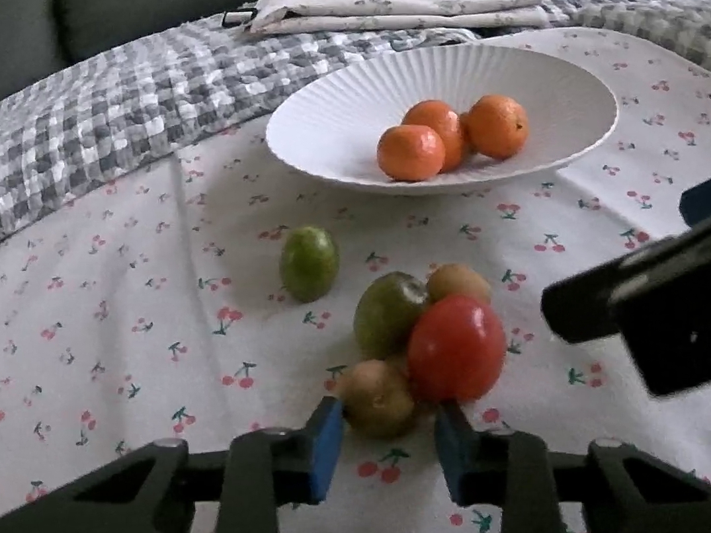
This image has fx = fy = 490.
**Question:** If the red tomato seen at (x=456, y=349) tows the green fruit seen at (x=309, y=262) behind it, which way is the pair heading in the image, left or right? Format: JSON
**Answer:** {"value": "right"}

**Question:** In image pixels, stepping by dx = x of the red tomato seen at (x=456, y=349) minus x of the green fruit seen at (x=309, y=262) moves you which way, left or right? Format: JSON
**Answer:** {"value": "right"}

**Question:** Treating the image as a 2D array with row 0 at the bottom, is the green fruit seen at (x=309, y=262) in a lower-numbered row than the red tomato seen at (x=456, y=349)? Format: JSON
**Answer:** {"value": "no"}

